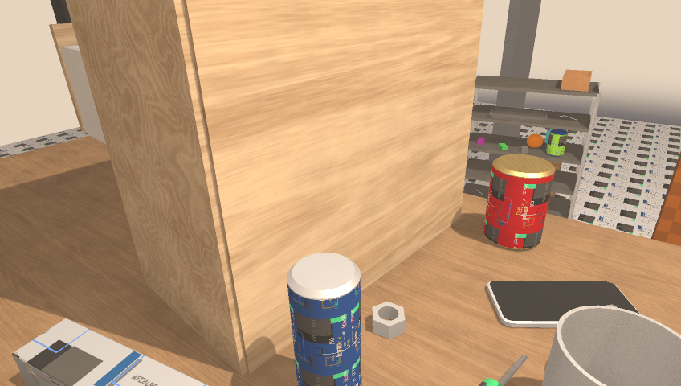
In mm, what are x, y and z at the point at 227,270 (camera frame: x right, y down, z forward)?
(-90, 62, 336)

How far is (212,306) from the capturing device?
376 millimetres

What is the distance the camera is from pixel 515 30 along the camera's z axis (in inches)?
94.97

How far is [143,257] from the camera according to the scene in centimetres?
47.9

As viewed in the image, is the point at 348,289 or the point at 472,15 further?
the point at 472,15

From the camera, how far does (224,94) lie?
0.286m

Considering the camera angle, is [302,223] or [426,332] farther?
[426,332]

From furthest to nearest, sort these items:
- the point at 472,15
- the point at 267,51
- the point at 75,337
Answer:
the point at 472,15 > the point at 75,337 > the point at 267,51

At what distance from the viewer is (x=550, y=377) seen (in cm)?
29.7

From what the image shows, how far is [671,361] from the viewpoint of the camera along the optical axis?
29.3 centimetres

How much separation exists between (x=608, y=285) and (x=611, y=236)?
0.136 m

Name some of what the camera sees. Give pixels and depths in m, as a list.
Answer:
- nut (388, 314): 0.441 m
- can (518, 201): 0.519 m
- mug (613, 350): 0.325 m
- phone (549, 300): 0.451 m

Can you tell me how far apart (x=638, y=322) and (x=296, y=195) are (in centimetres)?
27.8

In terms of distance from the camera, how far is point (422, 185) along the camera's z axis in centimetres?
52.1

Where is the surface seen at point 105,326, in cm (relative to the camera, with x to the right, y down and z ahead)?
(-25.0, 14.1, 44.6)

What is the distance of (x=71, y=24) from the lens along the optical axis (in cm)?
49.9

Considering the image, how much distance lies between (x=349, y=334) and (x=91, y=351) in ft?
0.760

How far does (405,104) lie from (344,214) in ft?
0.441
